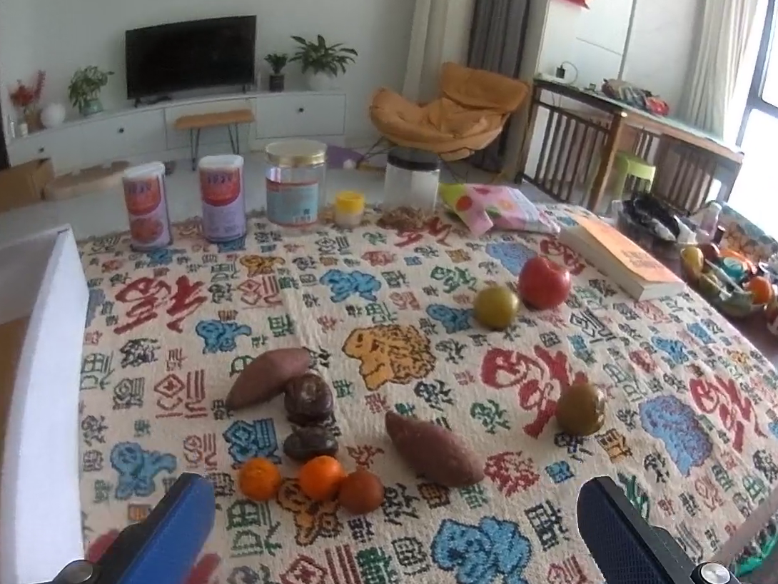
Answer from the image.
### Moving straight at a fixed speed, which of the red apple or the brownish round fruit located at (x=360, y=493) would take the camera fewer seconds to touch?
the brownish round fruit

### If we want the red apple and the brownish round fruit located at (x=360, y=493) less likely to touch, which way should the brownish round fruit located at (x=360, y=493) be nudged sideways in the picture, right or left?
left

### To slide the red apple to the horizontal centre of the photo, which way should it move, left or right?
left

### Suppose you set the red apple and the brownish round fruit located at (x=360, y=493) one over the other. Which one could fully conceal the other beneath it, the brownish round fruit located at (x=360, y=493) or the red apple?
the red apple

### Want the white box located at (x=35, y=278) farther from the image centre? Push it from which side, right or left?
right

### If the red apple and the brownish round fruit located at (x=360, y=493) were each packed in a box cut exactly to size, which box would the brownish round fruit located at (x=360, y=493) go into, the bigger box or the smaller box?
the smaller box

